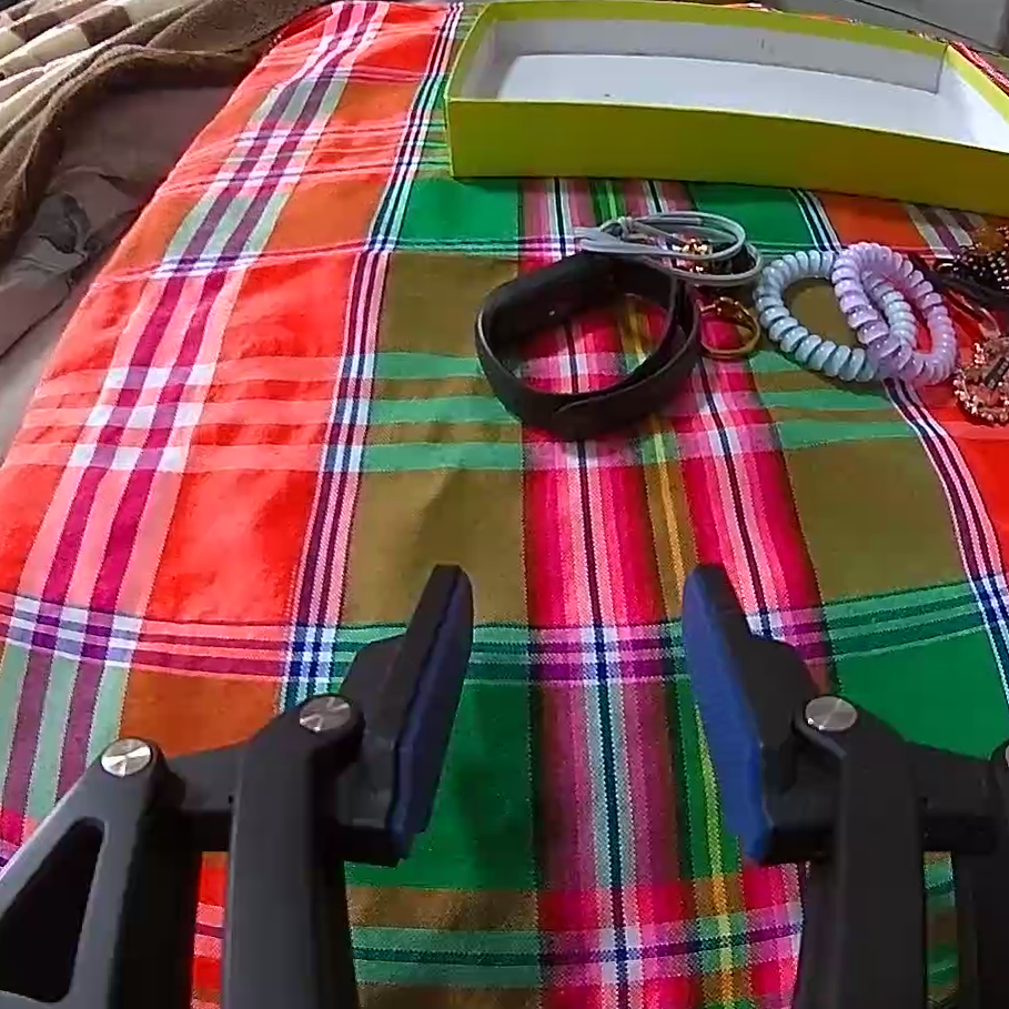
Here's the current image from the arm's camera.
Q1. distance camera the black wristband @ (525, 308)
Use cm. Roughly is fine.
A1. 19 cm

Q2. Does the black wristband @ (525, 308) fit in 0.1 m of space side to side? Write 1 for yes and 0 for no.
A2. 1

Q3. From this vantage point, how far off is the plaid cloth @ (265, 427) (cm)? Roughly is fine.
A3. 17 cm

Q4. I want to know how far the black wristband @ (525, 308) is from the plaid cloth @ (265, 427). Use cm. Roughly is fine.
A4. 8 cm

